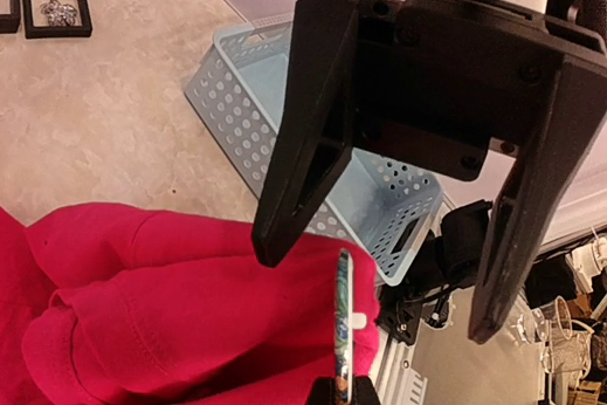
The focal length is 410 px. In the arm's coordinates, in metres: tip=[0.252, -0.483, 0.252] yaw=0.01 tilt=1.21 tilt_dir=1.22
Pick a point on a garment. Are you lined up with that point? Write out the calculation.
Garment: at (129, 336)
Spot straight below the gripper: (292, 397)
Error right in the image ≈ -0.039 m
Error up in the image ≈ 0.014 m
Image right, in the arm's axes = (cos(yaw), sin(yaw)) = (cos(0.01), sin(0.01)) = (1.000, 0.010)
Image up, in the arm's axes = (-sin(yaw), cos(yaw)) = (-0.010, 1.000)
Move = error right × image right + error up × image up = -0.039 × (1.000, 0.010) + 0.014 × (-0.010, 1.000) = (-0.039, 0.014) m
Goal = tip + move = (0.252, -0.483) + (-0.039, 0.014) = (0.213, -0.469) m
Distance to move = √((-0.039)² + 0.014²) = 0.041 m
Lined up (within 0.02 m)? 0.041 ≥ 0.02, so no
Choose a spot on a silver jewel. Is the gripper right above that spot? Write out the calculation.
Silver jewel: at (61, 14)
Spot straight below the gripper: (292, 397)
Error right in the image ≈ -0.160 m
Error up in the image ≈ 0.307 m
Image right, in the arm's axes = (cos(yaw), sin(yaw)) = (cos(0.01), sin(0.01)) = (1.000, 0.010)
Image up, in the arm's axes = (-sin(yaw), cos(yaw)) = (-0.010, 1.000)
Move = error right × image right + error up × image up = -0.160 × (1.000, 0.010) + 0.307 × (-0.010, 1.000) = (-0.163, 0.305) m
Goal = tip + move = (0.252, -0.483) + (-0.163, 0.305) = (0.089, -0.178) m
Distance to move = √((-0.163)² + 0.305²) = 0.346 m
Lined up (within 0.02 m)? 0.346 ≥ 0.02, so no
